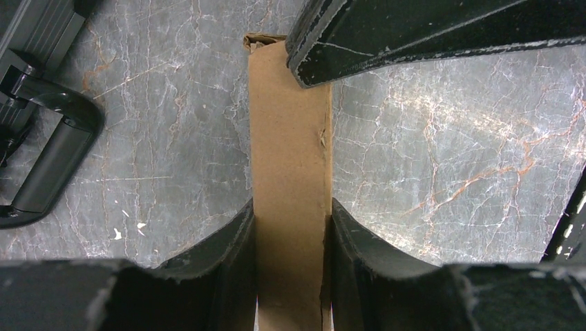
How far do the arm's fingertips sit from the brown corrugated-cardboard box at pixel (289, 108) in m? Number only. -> 0.059
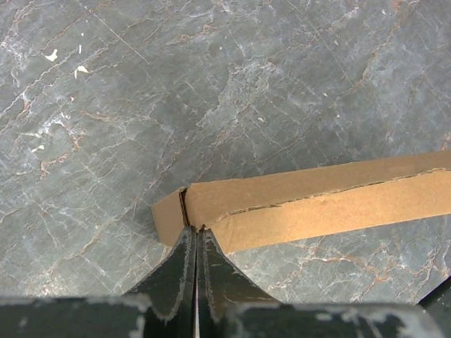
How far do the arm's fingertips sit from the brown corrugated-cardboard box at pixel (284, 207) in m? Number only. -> 0.042
